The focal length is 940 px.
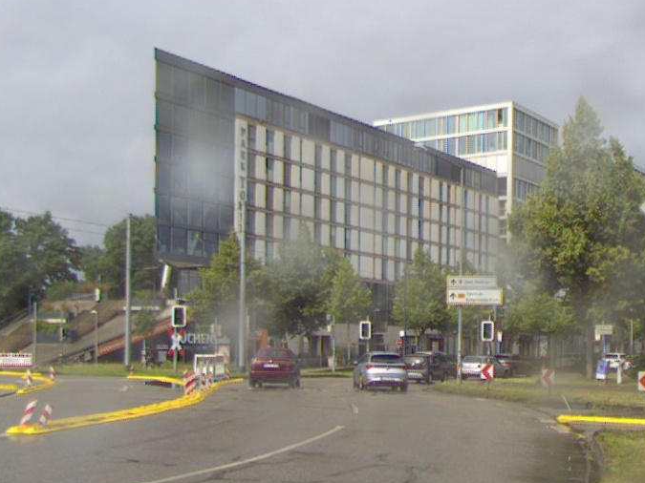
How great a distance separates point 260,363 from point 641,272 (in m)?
26.1

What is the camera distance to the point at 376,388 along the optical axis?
3360cm

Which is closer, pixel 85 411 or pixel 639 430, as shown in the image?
pixel 639 430

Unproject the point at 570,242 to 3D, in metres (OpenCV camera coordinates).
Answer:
(12.58, 0.06, 46.78)

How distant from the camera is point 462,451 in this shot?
3142 centimetres

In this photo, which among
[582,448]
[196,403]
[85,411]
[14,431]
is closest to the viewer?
[582,448]

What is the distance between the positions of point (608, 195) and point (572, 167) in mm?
2597

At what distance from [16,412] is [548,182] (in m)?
40.5

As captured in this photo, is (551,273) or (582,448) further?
(551,273)

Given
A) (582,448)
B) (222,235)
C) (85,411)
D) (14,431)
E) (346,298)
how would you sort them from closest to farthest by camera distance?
1. (582,448)
2. (14,431)
3. (85,411)
4. (346,298)
5. (222,235)

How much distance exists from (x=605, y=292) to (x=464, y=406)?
18.5 meters

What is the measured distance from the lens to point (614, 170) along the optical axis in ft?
159

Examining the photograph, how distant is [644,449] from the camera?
37.2 feet

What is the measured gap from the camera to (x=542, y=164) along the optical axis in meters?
51.0

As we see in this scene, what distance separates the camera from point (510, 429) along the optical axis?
31.2 metres

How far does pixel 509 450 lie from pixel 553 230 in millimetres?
19143

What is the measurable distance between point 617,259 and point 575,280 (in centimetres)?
574

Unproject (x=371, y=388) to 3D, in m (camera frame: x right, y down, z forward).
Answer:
(1.81, 5.12, 33.69)

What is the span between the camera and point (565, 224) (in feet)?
156

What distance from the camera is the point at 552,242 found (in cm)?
4805

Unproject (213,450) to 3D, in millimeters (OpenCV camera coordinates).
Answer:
(-3201, 5980, 27970)

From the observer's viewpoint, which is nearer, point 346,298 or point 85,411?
point 85,411

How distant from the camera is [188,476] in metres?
27.7
